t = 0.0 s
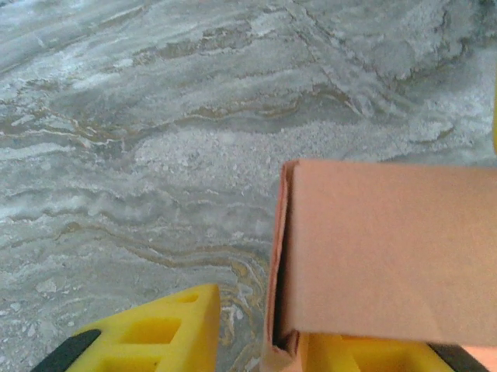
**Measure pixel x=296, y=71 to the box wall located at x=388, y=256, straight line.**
231 mm.

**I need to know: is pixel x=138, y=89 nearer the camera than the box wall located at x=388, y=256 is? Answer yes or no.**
No.

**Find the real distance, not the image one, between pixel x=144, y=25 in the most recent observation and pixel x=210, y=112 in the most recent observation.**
155 mm.

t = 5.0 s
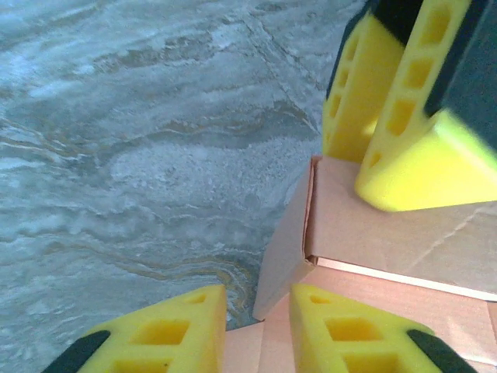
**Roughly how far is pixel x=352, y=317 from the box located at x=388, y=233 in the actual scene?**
41 mm.

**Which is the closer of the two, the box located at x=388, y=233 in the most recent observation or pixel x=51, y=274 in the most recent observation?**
The box located at x=388, y=233 in the most recent observation.

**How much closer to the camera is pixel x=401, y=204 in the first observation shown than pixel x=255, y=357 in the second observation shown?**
95 mm.

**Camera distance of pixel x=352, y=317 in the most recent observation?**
69 mm.

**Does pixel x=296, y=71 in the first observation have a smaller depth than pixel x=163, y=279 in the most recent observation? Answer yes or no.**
No.

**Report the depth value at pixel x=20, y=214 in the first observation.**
183 mm.

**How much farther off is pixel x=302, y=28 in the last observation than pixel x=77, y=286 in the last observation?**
181 mm.

